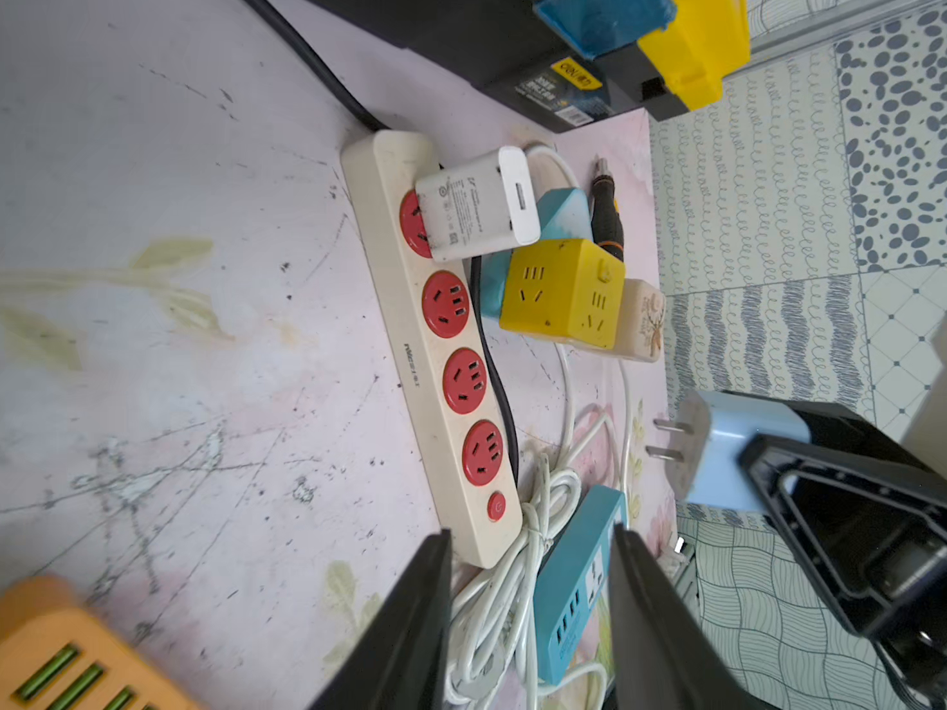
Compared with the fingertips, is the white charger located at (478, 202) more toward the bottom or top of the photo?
The white charger located at (478, 202) is closer to the top edge than the fingertips.

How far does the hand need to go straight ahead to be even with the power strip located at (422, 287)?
It's 15.8 cm.

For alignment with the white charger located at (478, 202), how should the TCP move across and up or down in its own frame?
The gripper should go 2.7 cm left and 3.6 cm up.

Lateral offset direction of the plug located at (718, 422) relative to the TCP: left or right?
It's right for the plug located at (718, 422).

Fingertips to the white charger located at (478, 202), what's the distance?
Looks like 16.3 cm.

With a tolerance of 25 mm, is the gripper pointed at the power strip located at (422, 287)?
No.

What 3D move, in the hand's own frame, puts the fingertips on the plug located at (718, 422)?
The fingertips will meet the plug located at (718, 422) after a gripper-frame move of 7.2 cm right, 2.2 cm down and 6.9 cm forward.

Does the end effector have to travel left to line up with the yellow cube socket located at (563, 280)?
No.

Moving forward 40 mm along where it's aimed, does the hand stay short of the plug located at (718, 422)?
Yes.

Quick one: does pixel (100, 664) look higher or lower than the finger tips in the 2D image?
In the 2D image, pixel (100, 664) appears lower than the finger tips.

